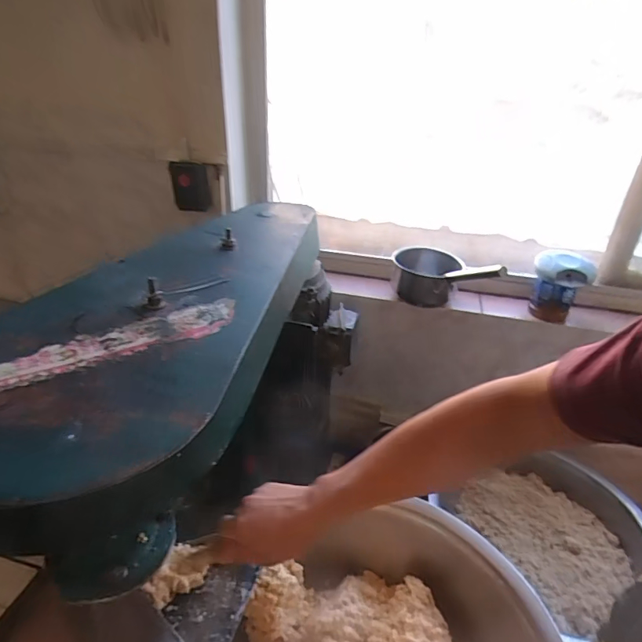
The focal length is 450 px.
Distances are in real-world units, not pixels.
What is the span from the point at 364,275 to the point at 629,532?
79.0cm

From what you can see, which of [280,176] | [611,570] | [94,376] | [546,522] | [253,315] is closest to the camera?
[94,376]

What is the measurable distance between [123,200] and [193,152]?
0.742 feet

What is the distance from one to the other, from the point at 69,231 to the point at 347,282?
2.465 feet

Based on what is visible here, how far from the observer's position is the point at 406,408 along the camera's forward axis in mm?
1262

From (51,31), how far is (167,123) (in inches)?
11.50

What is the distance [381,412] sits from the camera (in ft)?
4.145

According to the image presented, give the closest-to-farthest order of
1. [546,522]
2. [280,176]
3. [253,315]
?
1. [253,315]
2. [546,522]
3. [280,176]

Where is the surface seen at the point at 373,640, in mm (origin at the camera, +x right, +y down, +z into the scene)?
(70, 420, 594)

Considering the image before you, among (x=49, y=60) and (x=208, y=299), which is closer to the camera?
(x=208, y=299)

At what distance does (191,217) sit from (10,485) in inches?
31.45

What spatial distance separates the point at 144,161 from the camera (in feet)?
3.369

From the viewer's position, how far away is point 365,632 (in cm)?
59.9

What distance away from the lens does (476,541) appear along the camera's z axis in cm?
63.6

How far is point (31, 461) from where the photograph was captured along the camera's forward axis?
1.136ft

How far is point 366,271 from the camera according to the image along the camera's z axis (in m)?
1.137

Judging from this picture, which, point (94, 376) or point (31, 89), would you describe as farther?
point (31, 89)

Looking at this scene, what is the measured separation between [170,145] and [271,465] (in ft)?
2.734

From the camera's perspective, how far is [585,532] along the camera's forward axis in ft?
3.073

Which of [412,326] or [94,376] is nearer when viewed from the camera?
[94,376]

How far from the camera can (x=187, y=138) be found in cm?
101.2

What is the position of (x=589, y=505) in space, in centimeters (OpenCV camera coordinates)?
(58.2, 40.0, 98.2)

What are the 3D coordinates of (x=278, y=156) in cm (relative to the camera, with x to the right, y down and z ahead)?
(-14.3, -54.9, 150.9)
